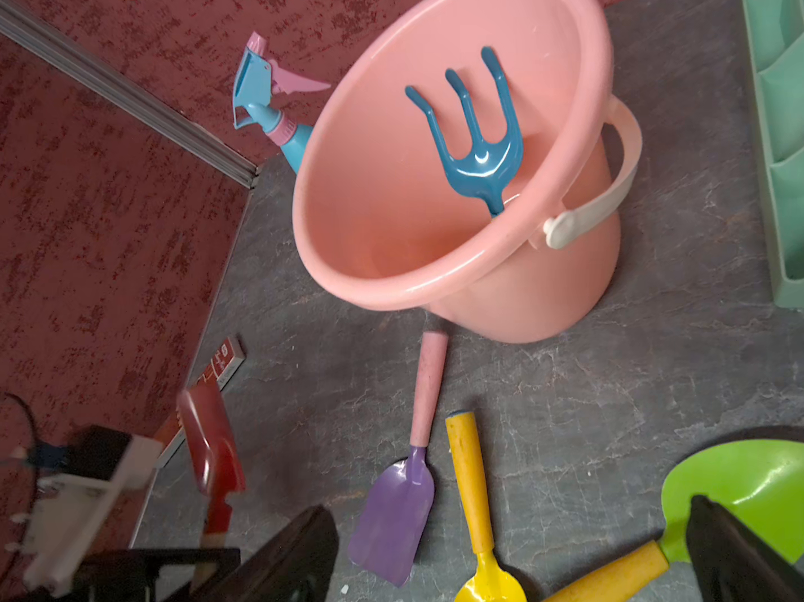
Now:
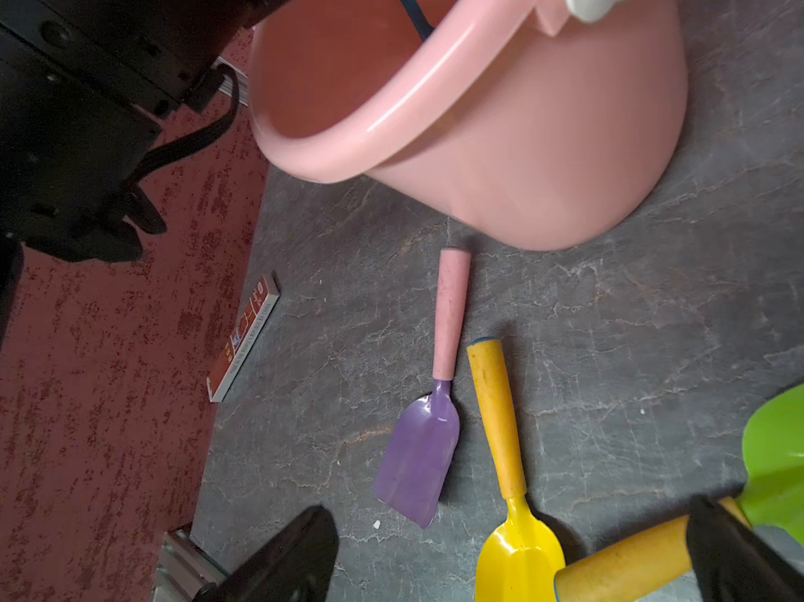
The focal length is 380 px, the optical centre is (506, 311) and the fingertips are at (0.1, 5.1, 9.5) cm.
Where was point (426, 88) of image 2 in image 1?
[457, 271]
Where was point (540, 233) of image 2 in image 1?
[512, 332]
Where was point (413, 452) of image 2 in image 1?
[387, 514]
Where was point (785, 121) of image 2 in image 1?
[684, 260]
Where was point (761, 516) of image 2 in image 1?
[674, 554]
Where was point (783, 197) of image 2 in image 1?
[684, 314]
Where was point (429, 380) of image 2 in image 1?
[404, 447]
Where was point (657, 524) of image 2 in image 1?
[601, 566]
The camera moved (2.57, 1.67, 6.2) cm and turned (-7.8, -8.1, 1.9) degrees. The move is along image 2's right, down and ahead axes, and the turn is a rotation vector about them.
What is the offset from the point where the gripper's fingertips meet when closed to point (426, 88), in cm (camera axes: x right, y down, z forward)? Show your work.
Match in image 1: (457, 271)
Lens distortion: small, but non-square pixels can throw off triangulation
Depth by eye: about 11.1 cm
Right of the camera: about -2.3 cm
Down from the camera: about -6.1 cm
Offset = (right, down, depth) - fingertips = (-2.3, -6.1, 11.1) - (0.1, 5.1, 9.5) = (-2.4, -11.2, 1.6) cm
Would closing now pinch that exact spot? no
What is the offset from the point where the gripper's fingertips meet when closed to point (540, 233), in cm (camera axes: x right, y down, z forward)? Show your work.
Match in image 1: (512, 332)
Lens distortion: small, but non-square pixels can throw off triangulation
Depth by eye: about 24.0 cm
Right of the camera: about 2.2 cm
Down from the camera: about -4.6 cm
Offset = (right, down, depth) - fingertips = (2.2, -4.6, 24.0) - (0.1, 5.1, 9.5) = (2.1, -9.7, 14.5) cm
Would closing now pinch that exact spot? no
